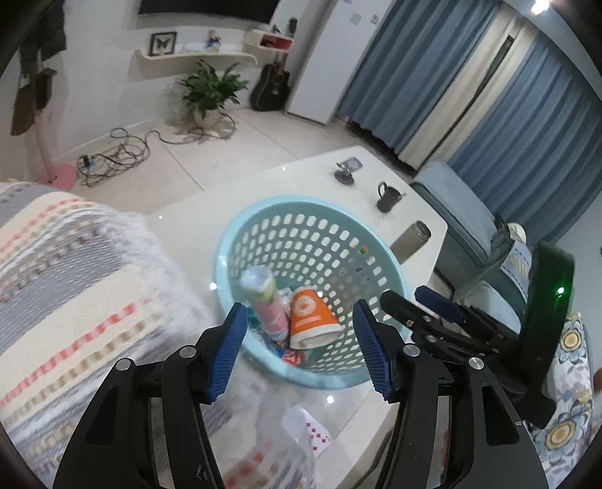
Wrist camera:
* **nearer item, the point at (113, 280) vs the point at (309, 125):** the point at (113, 280)
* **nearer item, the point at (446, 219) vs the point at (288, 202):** the point at (288, 202)
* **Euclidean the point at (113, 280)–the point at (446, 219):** 1.48m
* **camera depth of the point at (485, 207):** 1.59m
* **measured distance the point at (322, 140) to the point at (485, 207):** 1.67m
